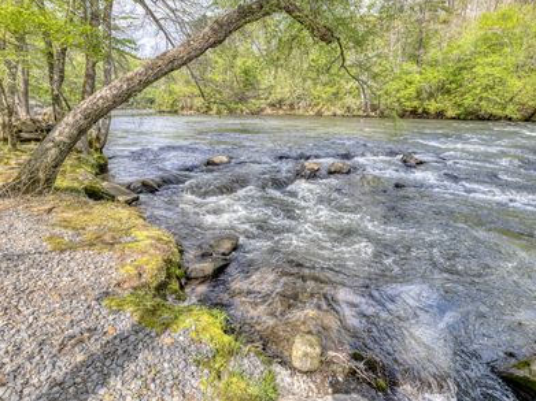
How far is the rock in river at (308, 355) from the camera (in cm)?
284.8
